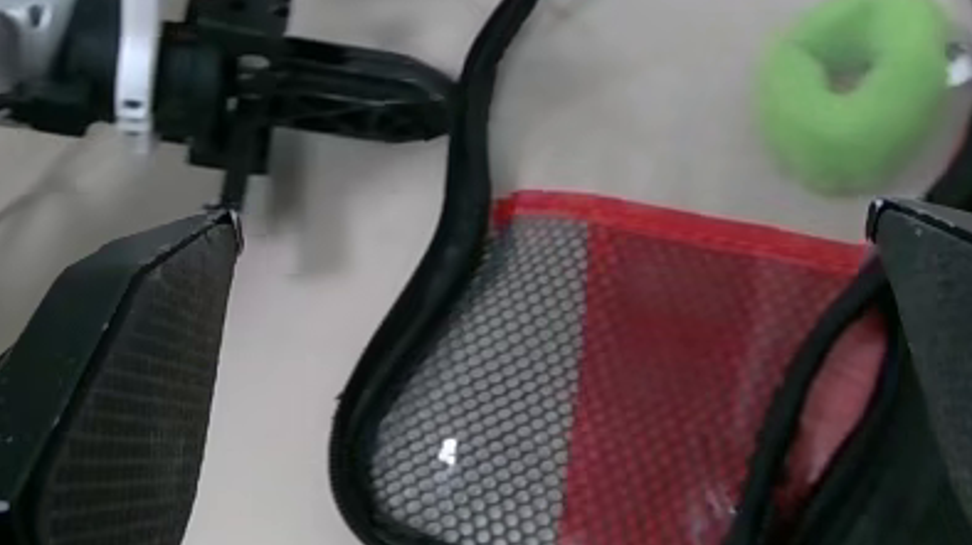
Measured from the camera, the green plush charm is 320 mm away.
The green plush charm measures 72 mm across.
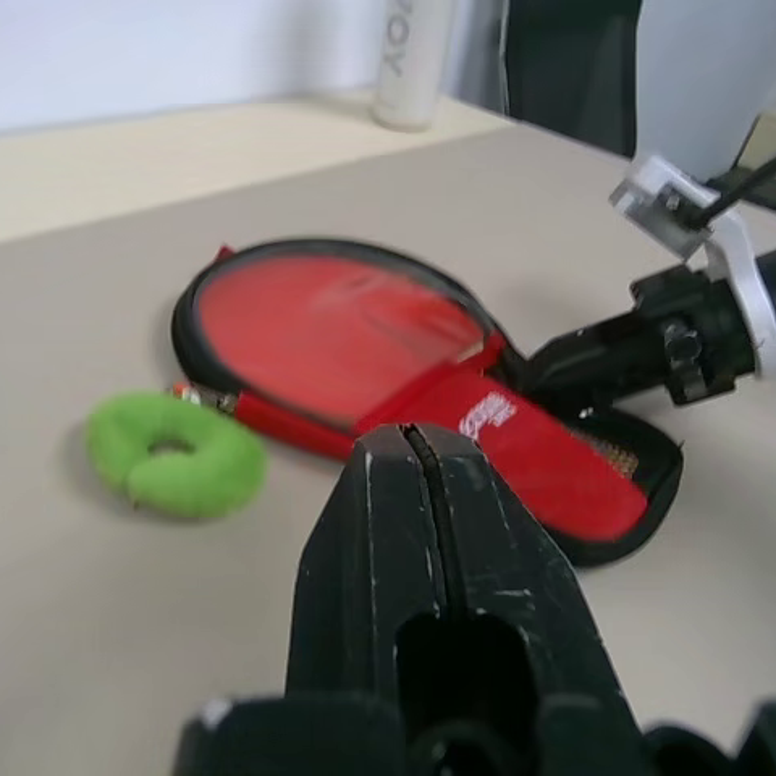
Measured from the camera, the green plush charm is 271 mm away.
